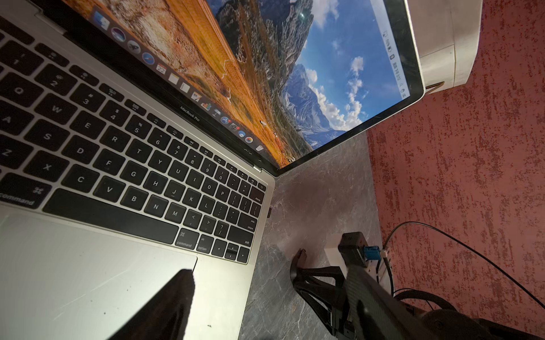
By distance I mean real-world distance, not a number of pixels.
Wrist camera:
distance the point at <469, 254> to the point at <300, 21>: 82.1 centimetres
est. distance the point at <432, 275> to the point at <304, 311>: 60.8 centimetres
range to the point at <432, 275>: 66.1 centimetres
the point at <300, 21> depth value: 15.0 centimetres
